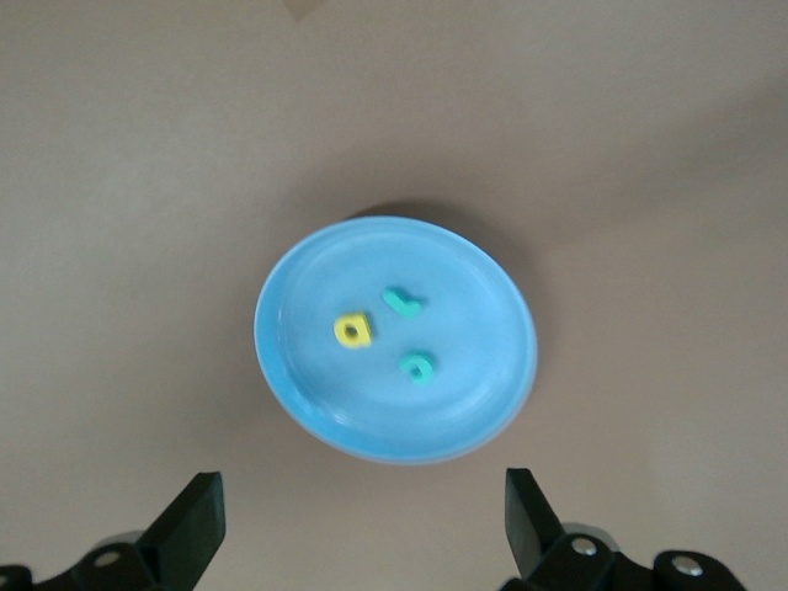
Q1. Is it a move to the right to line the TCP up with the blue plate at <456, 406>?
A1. Yep

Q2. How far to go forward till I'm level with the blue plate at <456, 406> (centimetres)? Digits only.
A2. 20.5

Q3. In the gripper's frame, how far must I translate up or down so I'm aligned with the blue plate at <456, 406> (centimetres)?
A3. down 3.9

